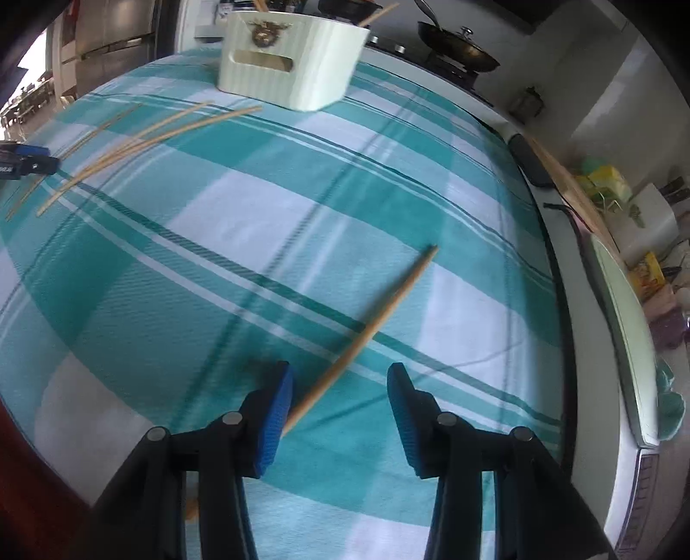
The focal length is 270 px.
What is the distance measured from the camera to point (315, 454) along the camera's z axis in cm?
10.8

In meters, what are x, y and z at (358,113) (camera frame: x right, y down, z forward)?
(0.024, -0.251, 0.296)

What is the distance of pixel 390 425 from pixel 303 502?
0.060 m

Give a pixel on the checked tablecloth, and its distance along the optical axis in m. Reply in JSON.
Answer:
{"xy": [181, 302], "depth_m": 0.123}

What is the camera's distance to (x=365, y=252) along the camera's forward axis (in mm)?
175

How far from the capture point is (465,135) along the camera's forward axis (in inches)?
15.77

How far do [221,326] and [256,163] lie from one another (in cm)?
14.2

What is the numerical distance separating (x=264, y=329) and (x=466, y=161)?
1.202 ft

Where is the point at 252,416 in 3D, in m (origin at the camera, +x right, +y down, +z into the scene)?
(-0.028, 0.037, 0.074)

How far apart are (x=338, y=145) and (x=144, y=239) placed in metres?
0.198

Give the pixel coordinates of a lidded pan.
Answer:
(457, 43)

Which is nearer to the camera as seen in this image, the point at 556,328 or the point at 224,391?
the point at 224,391

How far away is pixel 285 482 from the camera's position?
3.85 inches

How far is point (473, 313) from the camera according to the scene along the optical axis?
17.9 centimetres

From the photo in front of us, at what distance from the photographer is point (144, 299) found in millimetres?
116

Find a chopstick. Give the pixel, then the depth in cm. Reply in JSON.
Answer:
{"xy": [367, 332], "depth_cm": 14.6}

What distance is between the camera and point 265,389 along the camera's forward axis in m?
0.090

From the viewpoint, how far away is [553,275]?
0.830 feet

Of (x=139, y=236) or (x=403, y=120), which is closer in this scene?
(x=139, y=236)
